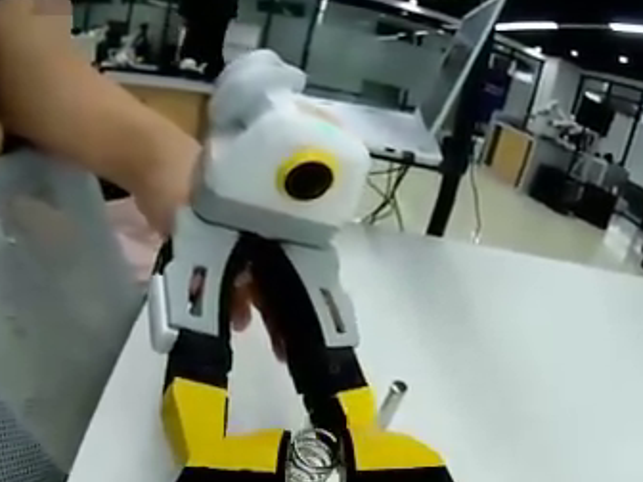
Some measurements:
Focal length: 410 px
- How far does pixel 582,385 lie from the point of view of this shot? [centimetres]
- ~37.5 centimetres
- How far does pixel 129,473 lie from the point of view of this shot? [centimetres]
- ~20.4 centimetres
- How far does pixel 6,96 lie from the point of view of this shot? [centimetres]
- ~20.9 centimetres
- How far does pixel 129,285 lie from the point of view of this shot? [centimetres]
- ~34.9 centimetres
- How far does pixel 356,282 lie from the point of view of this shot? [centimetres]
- ~48.7 centimetres
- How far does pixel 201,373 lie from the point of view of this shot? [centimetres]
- ~14.4 centimetres
